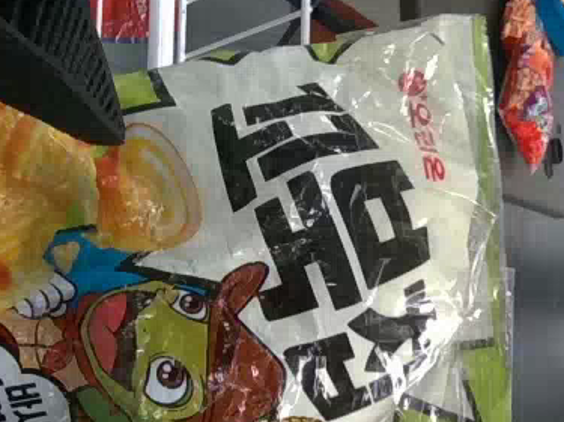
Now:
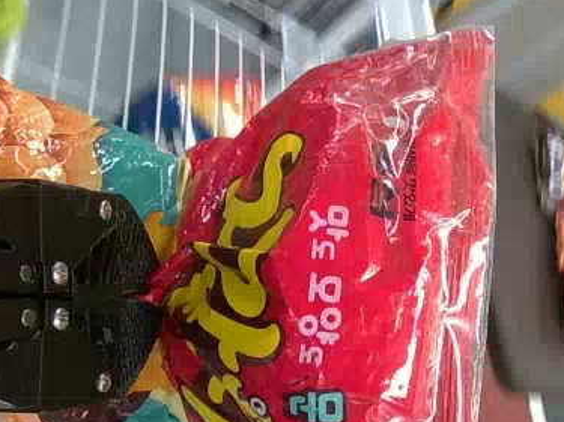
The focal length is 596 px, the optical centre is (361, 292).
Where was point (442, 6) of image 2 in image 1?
out of view
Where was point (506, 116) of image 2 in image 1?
out of view
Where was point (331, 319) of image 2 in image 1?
moved
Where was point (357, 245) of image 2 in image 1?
moved
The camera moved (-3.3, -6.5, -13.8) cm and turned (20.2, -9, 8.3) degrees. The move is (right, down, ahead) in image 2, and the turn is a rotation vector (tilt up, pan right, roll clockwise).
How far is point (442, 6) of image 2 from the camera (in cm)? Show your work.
Same point in image 1: out of view, so can't triangulate
Depth ≈ 204.4 cm
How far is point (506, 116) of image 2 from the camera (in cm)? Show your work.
Same point in image 1: out of view, so can't triangulate
Depth ≈ 140.2 cm
